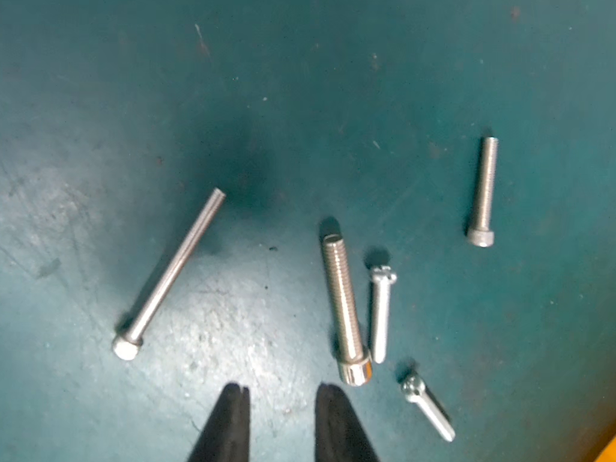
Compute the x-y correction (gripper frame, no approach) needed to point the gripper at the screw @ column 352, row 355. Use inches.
Shift 0.9 in to the right and 0.9 in down.

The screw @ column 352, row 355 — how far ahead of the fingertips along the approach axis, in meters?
The screw @ column 352, row 355: 0.035 m.

